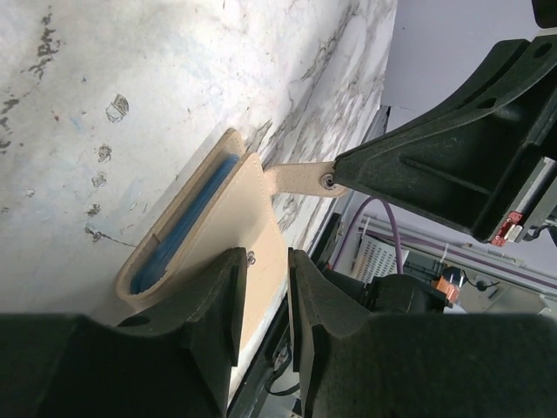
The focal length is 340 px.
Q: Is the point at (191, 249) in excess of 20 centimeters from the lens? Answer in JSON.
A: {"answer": false}
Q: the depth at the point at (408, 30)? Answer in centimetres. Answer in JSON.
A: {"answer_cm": 42.4}
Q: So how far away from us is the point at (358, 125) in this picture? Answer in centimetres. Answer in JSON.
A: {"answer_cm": 39.9}
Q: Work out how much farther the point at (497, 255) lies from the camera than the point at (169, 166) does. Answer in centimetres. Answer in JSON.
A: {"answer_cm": 56.0}
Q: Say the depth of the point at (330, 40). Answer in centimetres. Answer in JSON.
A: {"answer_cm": 22.2}
